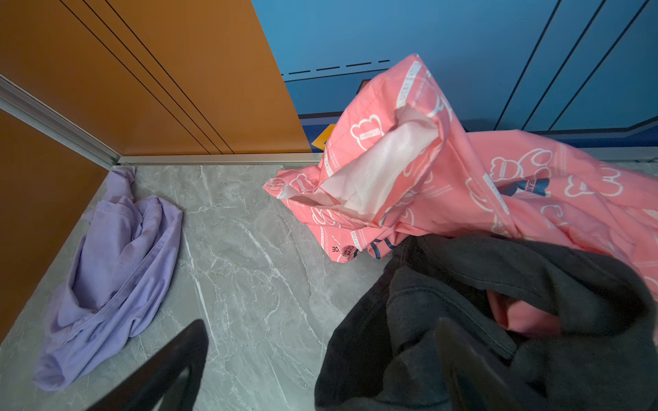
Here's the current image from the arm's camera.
Nearer to camera: the pink printed cloth at (x=463, y=178), or the point at (x=257, y=103)? Answer in a sentence.
=> The pink printed cloth at (x=463, y=178) sits closer.
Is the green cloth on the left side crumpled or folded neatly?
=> The cloth on the left is purple, not green, and it is crumpled.
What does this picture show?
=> A purple cloth, a pink printed cloth and a black cloth lie crumpled on a grey marbled surface bordered by orange and blue panels, with dark gripper fingers at the bottom edge.
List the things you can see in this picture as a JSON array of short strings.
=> ["purple cloth", "pink printed cloth", "black cloth", "grey marbled surface", "orange panels", "blue panel", "dark gripper fingers"]
